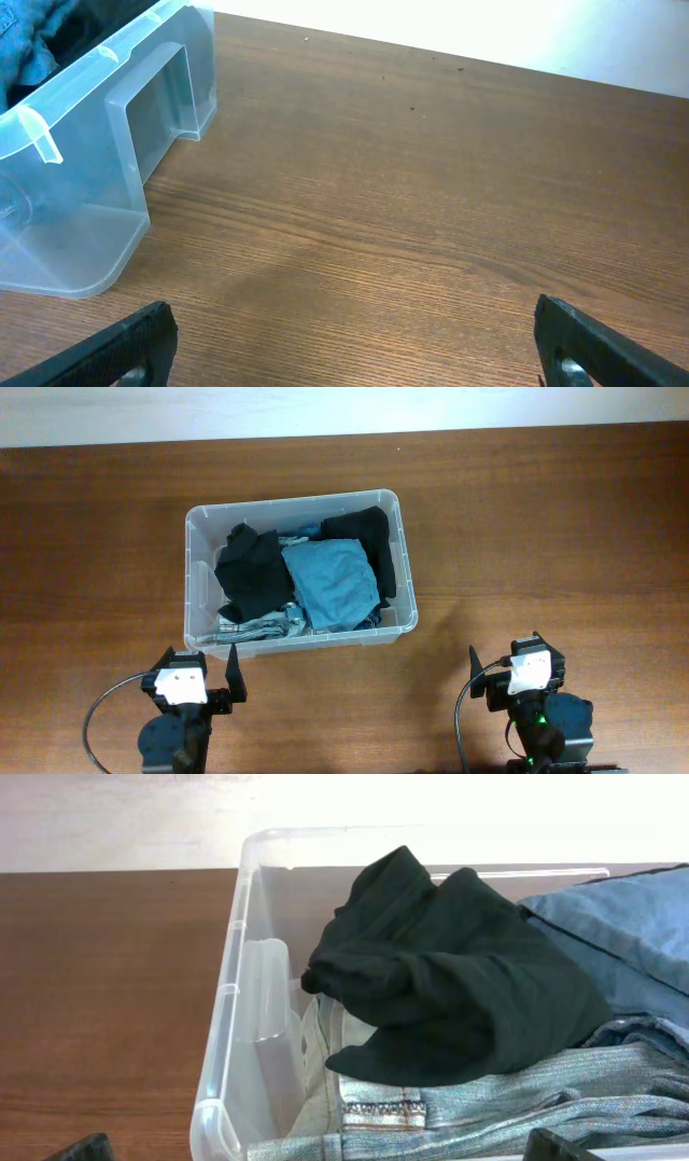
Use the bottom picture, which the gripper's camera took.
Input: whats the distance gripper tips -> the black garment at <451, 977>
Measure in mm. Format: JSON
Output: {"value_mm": 102}
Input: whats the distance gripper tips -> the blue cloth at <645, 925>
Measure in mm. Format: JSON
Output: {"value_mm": 205}
